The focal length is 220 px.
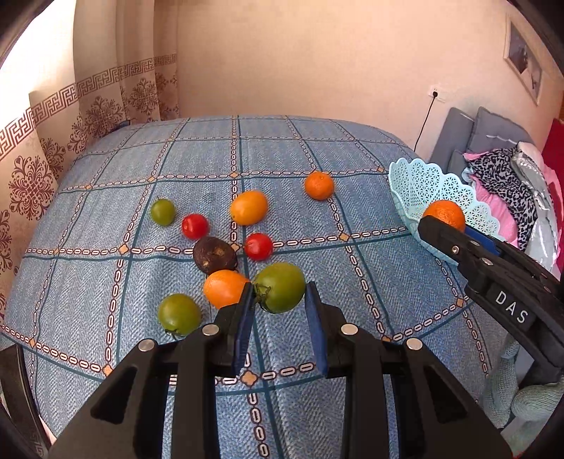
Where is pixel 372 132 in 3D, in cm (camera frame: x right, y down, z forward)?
(24.5, -26.5, 49.1)

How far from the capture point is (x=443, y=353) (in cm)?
15.3

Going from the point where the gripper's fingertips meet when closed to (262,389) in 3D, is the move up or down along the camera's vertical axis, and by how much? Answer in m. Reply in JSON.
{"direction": "down", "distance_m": 0.086}

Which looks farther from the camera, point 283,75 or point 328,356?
point 283,75

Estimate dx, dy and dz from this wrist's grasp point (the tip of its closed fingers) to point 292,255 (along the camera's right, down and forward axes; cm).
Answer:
(1.3, -1.2, 9.5)

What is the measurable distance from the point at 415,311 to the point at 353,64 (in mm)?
1195

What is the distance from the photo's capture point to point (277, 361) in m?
0.15

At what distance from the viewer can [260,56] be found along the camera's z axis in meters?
0.80

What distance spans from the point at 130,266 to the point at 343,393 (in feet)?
0.77

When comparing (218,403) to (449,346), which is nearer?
(218,403)

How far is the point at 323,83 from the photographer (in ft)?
3.04

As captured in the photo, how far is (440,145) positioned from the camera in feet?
3.78

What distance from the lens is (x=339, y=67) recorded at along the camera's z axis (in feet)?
2.81

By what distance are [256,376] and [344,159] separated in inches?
14.05

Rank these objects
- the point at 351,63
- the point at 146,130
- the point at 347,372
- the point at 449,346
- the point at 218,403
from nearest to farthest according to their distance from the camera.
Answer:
the point at 347,372
the point at 218,403
the point at 449,346
the point at 146,130
the point at 351,63

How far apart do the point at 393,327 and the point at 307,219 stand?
15.8cm

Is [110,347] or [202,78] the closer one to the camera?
[110,347]

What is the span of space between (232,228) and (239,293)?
9.7cm

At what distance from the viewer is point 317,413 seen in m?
0.12

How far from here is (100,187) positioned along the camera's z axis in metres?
0.25

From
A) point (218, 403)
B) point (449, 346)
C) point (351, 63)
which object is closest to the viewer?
point (218, 403)

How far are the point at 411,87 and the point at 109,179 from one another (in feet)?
4.87

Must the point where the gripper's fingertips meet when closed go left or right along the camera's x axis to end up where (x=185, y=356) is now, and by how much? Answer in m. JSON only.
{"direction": "left", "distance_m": 0.030}

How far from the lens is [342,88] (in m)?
0.95

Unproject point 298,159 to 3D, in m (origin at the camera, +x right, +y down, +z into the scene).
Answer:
(0.030, -0.123, 0.346)

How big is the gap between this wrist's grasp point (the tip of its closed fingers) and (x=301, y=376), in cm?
8.3

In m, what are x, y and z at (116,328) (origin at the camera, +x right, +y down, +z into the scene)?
(-0.148, 0.086, 0.141)
